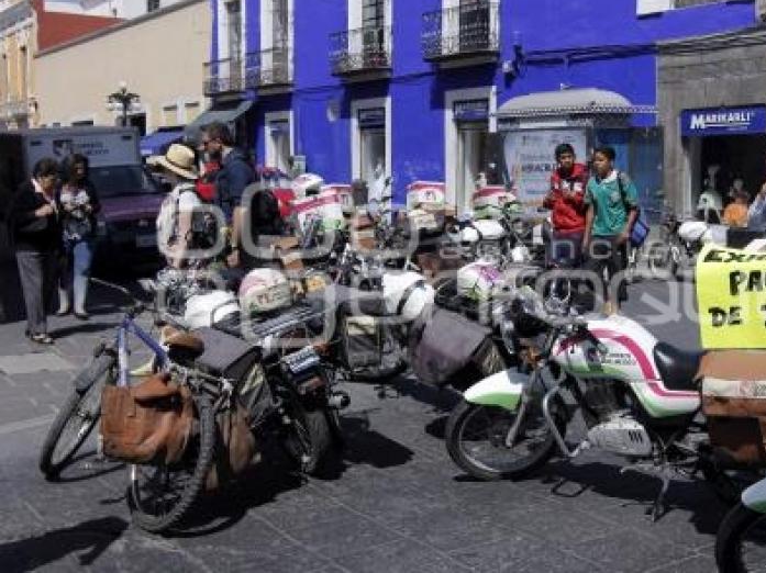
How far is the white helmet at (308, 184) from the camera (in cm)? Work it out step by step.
Endpoints: (291, 184), (324, 184)
Actual size ≈ 37.9 cm
Apparent size = 324 − 291 = 33 px
Focal length ≈ 1050 px
Distance from the camera = focal length × actual size ÷ apparent size = 1050 × 37.9 ÷ 33 = 1205.9 cm
